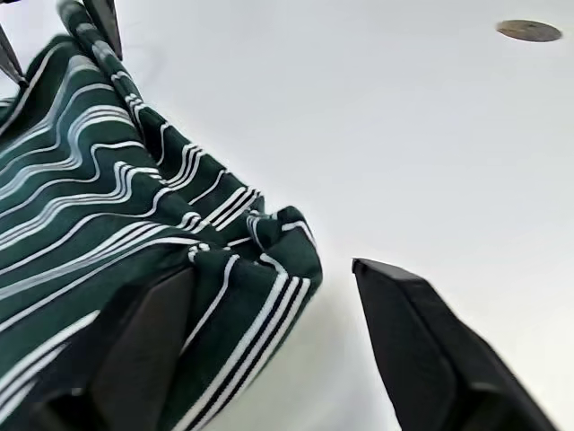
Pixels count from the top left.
Along the viewing axis, the spot at (x=48, y=89) lies beyond the spot at (x=179, y=366) by 107 mm.
Seen from the camera, the spot at (x=491, y=354) lies at a depth of 55 mm.
The camera is separated from the spot at (x=152, y=258) by 105 mm.
In this image, the depth of the spot at (x=44, y=166) is roughly 170 mm.
